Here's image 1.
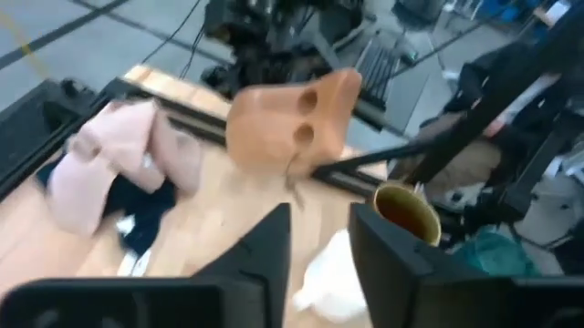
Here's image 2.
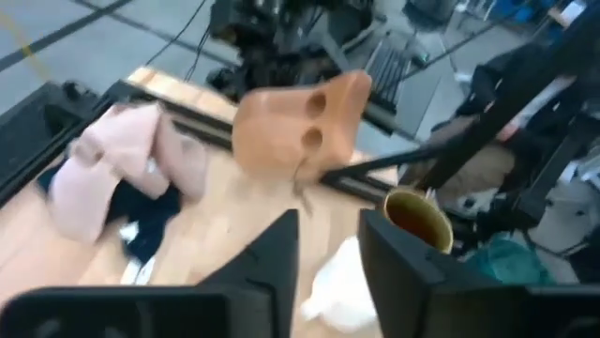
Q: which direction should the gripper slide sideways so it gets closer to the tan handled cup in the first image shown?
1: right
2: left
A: 1
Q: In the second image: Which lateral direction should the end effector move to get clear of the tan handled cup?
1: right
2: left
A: 2
